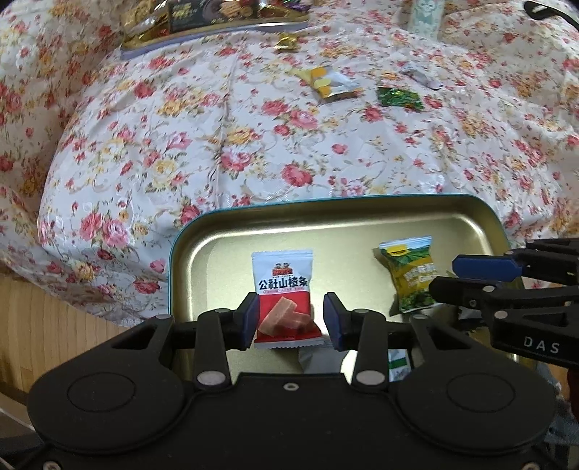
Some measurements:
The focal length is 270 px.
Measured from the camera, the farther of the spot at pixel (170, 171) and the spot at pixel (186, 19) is the spot at pixel (186, 19).
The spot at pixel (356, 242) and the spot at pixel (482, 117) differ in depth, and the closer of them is the spot at pixel (356, 242).
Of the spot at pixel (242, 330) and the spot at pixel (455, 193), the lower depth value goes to the spot at pixel (242, 330).
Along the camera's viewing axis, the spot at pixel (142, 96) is 0.264m out.
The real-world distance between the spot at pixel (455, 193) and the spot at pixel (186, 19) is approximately 0.424m.
